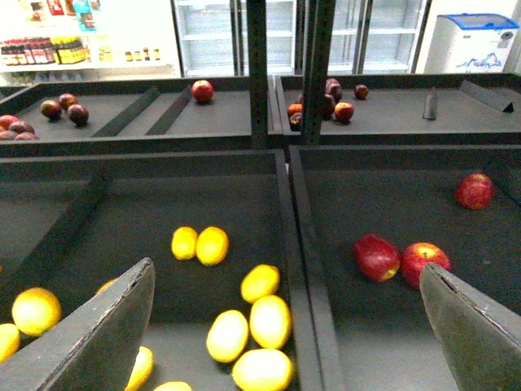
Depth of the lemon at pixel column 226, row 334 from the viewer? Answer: 48.5 cm.
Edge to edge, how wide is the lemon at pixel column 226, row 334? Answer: 6.2 cm.
